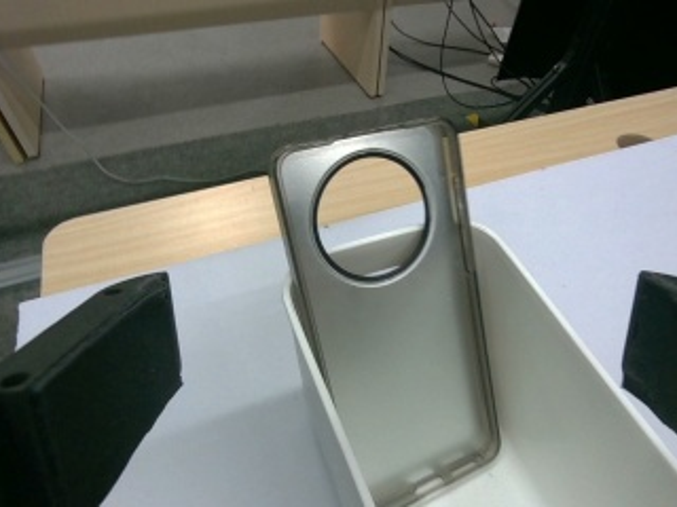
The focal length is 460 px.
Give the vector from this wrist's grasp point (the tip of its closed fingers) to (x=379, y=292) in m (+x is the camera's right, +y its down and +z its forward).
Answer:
(0.002, 0.009, 0.081)

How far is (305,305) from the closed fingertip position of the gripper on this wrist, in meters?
0.073

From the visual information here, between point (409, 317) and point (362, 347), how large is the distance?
2.4cm

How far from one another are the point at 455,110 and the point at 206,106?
94.1cm

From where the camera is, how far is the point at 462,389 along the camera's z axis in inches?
8.39

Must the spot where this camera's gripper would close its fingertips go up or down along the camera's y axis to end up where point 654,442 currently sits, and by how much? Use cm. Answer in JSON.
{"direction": "down", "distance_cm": 5.1}

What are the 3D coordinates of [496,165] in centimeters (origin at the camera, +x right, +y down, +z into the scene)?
(15.1, -8.4, 43.1)

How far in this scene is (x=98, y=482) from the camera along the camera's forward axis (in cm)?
6.8

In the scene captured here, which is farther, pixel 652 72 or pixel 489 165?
pixel 652 72

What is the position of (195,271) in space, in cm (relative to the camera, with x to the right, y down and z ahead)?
(-9.4, 1.2, 31.1)

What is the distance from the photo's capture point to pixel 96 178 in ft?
4.846

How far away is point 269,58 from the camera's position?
6.668 feet

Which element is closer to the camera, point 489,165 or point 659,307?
point 659,307

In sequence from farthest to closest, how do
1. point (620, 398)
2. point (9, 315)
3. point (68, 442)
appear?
point (9, 315)
point (620, 398)
point (68, 442)

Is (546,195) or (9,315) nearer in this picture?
(546,195)

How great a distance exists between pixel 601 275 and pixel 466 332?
0.530ft

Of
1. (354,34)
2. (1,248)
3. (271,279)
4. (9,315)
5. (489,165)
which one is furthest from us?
(354,34)

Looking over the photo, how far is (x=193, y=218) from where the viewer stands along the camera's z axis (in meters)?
0.376

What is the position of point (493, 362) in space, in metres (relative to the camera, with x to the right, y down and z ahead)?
(0.073, 0.051, 0.211)

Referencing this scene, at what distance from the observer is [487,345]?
0.213 meters

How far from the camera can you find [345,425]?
196 mm

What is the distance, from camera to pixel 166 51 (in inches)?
81.53

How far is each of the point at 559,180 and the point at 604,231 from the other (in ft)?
0.206

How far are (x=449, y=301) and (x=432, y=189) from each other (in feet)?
0.167

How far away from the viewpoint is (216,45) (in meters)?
2.121

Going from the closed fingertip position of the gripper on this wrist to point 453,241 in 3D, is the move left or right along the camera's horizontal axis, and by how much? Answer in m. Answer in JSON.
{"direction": "right", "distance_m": 0.035}

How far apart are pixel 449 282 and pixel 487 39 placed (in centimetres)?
197.2
